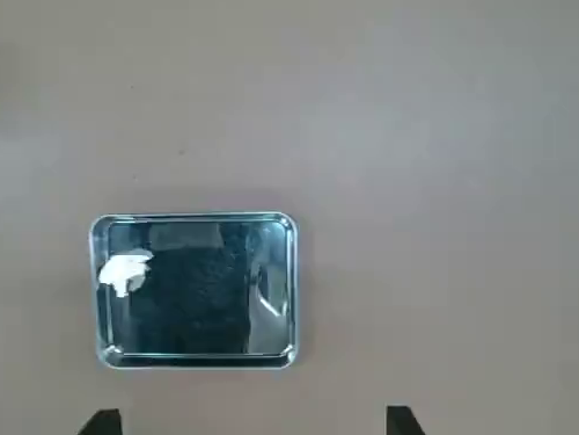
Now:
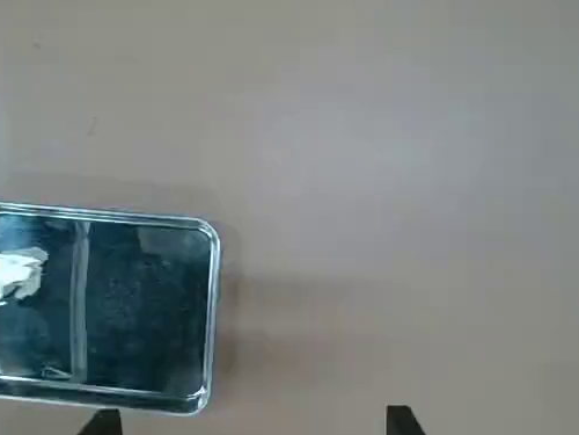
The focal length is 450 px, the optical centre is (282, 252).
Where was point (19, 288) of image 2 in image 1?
[133, 281]
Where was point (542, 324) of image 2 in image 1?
[553, 270]
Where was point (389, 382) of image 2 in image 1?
[436, 327]
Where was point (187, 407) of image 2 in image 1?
[279, 362]
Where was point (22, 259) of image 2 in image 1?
[137, 257]
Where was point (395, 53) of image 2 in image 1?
[420, 67]
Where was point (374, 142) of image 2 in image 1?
[409, 139]
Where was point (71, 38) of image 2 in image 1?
[160, 79]
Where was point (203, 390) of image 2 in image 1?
[291, 346]
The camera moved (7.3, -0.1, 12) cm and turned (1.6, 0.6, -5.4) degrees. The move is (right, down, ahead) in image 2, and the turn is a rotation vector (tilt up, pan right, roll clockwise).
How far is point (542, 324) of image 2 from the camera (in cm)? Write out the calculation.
In image 1: (553, 270)
Lens distortion: small
With the camera's turn undone = (553, 270) rotated by (-1.6, -0.6, 5.4) degrees = (544, 308)
Shift in y = 308 - 324 = -16 px
Pixels from centre = 308 - 252 = 56 px
Depth = (focal length × move down - pixels from centre × move ahead) / shift = (450 × (-0.1) - 56 × 12) / (-16) = (-45 - 672) / (-16) = -717 / (-16) = 44.8 cm
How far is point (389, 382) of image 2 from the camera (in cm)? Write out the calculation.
In image 1: (436, 327)
Lens distortion: small
With the camera's turn undone = (436, 327) rotated by (-1.6, -0.6, 5.4) degrees = (423, 354)
Shift in x = 423 - 389 = 34 px
Pixels from centre = 423 - 282 = 141 px
Depth = (focal length × move right - pixels from centre × move ahead) / shift = (450 × 7.3 - 141 × 12) / 34 = (3285 - 1692) / 34 = 1593 / 34 = 46.9 cm
